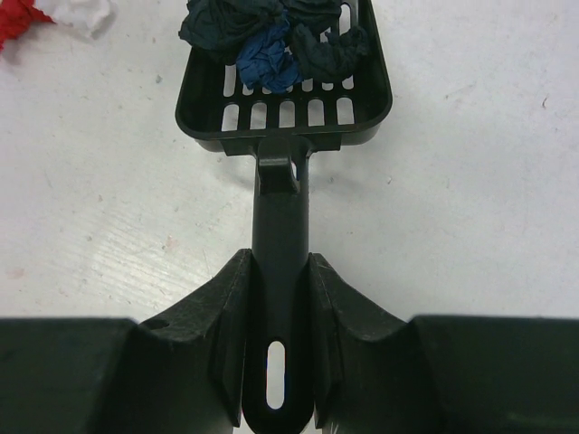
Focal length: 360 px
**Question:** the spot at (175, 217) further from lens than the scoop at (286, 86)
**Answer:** Yes.

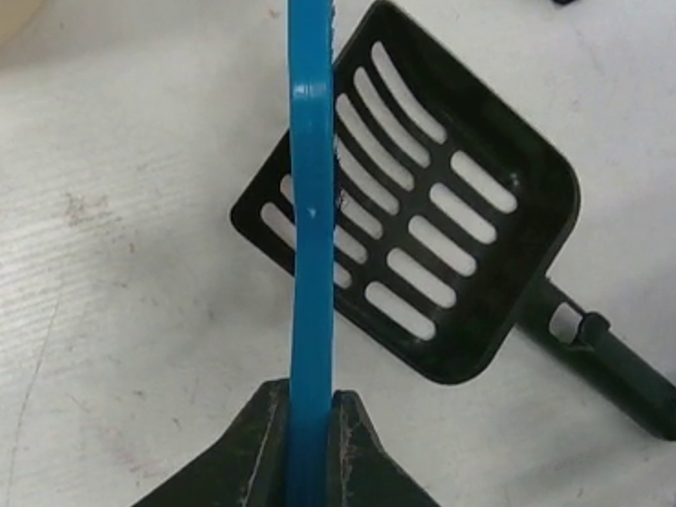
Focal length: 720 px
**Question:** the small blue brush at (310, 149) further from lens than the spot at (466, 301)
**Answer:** No.

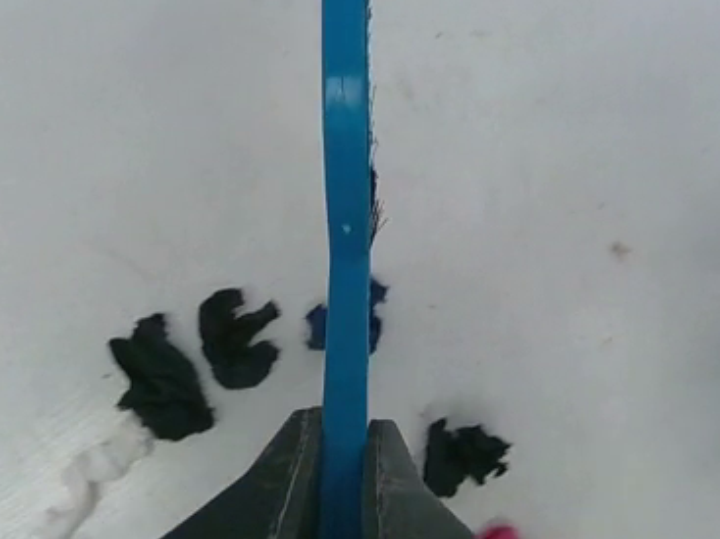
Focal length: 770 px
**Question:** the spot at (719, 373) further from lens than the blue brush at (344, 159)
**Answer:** Yes.

